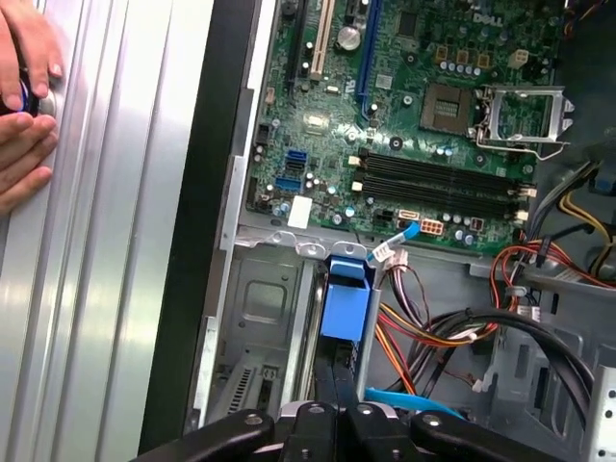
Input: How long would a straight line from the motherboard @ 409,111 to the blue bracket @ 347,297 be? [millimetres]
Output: 208mm
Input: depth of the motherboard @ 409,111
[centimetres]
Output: 32.9cm.
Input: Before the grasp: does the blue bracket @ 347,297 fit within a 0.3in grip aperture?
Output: no
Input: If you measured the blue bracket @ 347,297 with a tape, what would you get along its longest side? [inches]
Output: 1.6in.
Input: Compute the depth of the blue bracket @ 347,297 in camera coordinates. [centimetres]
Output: It's 19.0cm away.
